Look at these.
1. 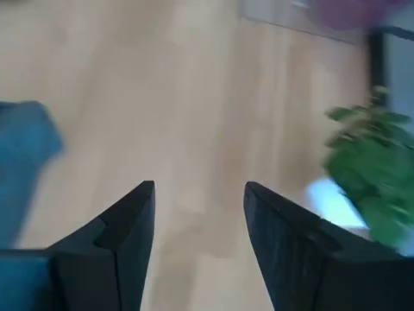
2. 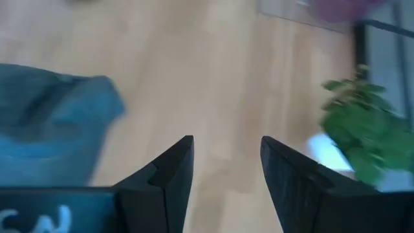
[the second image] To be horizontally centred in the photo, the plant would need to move left.
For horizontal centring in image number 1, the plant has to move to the left.
